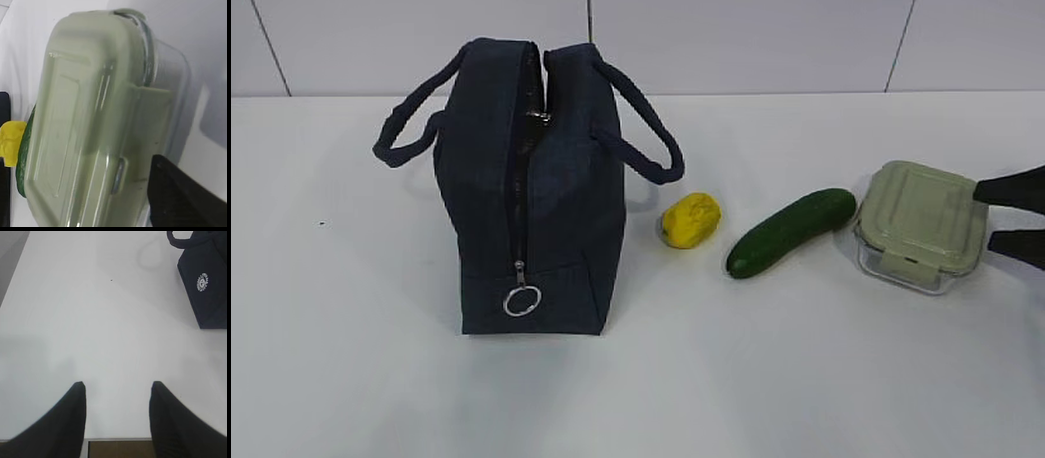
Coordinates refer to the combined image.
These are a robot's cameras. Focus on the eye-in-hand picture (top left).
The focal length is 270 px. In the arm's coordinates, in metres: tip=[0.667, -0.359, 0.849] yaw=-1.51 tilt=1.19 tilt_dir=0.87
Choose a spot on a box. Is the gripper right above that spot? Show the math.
Box: at (94, 133)
Spot straight below the gripper: (105, 174)
Offset right in the image ≈ -0.001 m
Offset up in the image ≈ 0.020 m
Image right, in the arm's axes = (cos(yaw), sin(yaw)) = (cos(-1.51), sin(-1.51)) = (0.061, -0.998)
Image up, in the arm's axes = (-sin(yaw), cos(yaw)) = (0.998, 0.061)
Move = offset right × image right + offset up × image up = -0.001 × (0.061, -0.998) + 0.020 × (0.998, 0.061) = (0.020, 0.002) m
Goal = tip + move = (0.667, -0.359) + (0.020, 0.002) = (0.687, -0.357) m
Length of the move = √(0.020² + 0.002²) = 0.02010 m
Lined up (within 0.02 m)? 0.02010 ≥ 0.02, so no
